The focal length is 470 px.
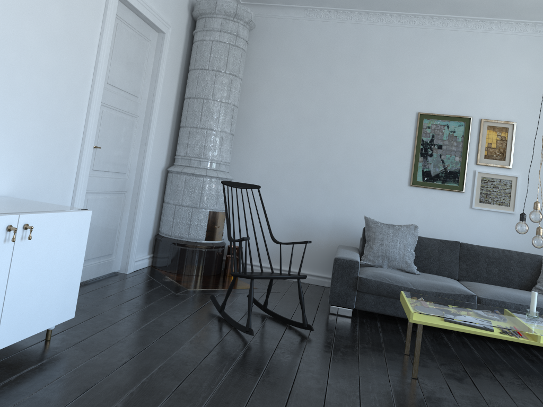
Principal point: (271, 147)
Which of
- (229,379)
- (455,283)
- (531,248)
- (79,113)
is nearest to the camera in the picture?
(229,379)

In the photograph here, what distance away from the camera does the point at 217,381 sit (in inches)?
92.9

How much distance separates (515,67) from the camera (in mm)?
5011

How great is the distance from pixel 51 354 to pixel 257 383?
1074 mm

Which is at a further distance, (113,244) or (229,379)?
(113,244)

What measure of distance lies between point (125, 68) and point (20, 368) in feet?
8.37

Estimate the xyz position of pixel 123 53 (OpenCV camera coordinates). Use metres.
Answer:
(-1.27, -0.81, 4.01)

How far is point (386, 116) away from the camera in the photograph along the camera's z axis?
520cm

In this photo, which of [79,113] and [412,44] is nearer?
[79,113]

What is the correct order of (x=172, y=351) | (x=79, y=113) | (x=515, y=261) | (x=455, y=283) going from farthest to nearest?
(x=515, y=261) > (x=455, y=283) > (x=79, y=113) > (x=172, y=351)

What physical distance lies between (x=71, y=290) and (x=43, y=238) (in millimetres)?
456

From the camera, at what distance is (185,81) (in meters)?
5.31

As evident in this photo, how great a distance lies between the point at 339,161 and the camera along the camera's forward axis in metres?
5.24

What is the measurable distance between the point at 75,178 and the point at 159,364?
5.25 feet

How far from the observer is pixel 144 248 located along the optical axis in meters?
4.78

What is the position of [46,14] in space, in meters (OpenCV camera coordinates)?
(-1.42, -0.84, 2.95)

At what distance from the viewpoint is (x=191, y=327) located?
3.13 m

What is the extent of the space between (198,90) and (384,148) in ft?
6.96

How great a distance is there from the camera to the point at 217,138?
494 cm

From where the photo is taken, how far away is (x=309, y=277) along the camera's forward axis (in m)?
5.15

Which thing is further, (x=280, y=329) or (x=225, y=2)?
(x=225, y=2)

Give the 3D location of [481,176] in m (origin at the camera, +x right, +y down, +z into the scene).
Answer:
(2.22, 0.31, 4.95)

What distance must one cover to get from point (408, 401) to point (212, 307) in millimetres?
1721
